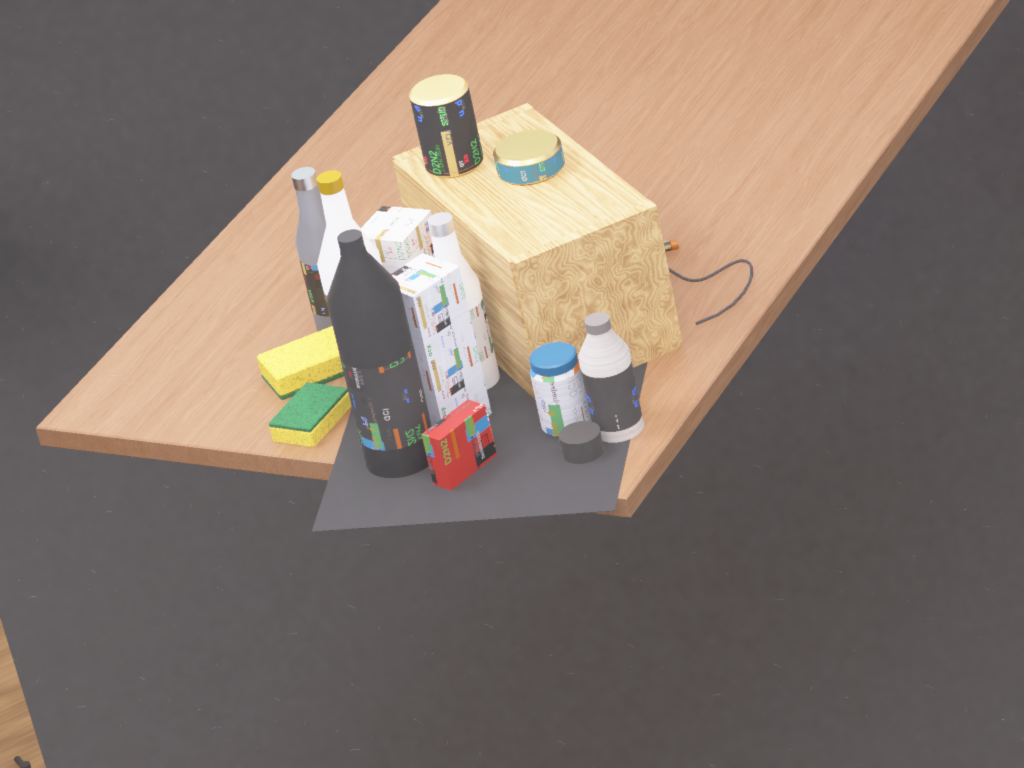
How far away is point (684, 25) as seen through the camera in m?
5.723

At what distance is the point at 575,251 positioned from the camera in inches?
191.66

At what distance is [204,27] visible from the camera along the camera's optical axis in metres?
7.933

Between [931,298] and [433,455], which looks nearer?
[433,455]

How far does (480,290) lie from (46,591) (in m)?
1.610

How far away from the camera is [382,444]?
15.879ft

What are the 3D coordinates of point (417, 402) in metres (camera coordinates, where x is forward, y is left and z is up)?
(4.831, 0.112, -0.022)

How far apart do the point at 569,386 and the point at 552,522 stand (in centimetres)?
142.9

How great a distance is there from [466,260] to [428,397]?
0.207 metres

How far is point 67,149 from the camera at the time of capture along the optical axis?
7600 millimetres

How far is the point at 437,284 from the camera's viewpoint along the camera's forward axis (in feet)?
15.807

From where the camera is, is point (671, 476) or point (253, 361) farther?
point (671, 476)

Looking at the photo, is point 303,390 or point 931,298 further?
point 931,298

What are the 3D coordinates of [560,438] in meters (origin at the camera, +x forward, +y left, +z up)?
(4.817, -0.057, -0.064)

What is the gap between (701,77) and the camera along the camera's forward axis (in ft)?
18.315

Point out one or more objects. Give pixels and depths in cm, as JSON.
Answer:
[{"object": "jar", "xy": [558, 386], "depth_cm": 482.6}]

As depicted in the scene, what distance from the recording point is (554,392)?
190.18 inches

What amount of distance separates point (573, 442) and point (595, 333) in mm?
133
